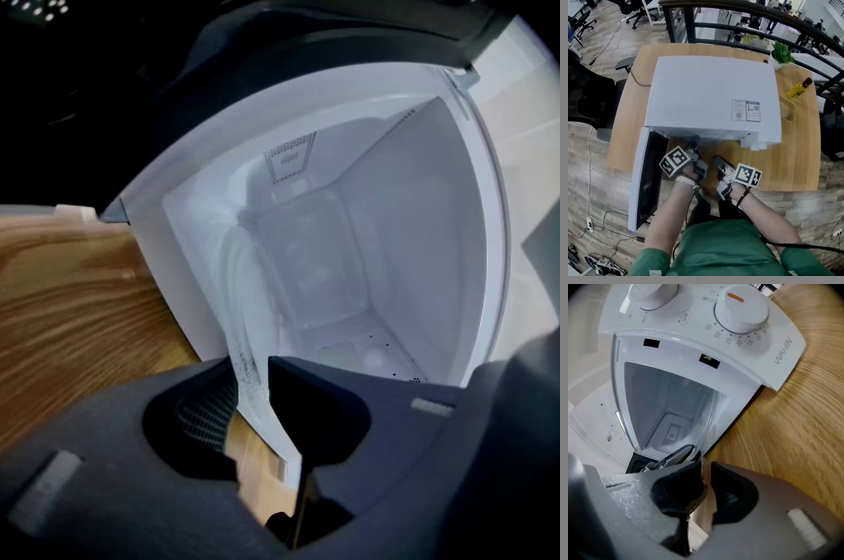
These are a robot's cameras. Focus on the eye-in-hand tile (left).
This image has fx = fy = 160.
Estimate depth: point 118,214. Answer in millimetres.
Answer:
62
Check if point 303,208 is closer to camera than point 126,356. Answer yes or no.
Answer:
No.
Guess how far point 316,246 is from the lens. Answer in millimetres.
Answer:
326
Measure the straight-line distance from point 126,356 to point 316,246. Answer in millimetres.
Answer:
326
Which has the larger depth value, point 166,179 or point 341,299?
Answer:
point 341,299
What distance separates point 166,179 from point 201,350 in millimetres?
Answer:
104
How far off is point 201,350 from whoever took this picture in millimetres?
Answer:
96
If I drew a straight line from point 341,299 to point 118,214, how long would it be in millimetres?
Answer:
363
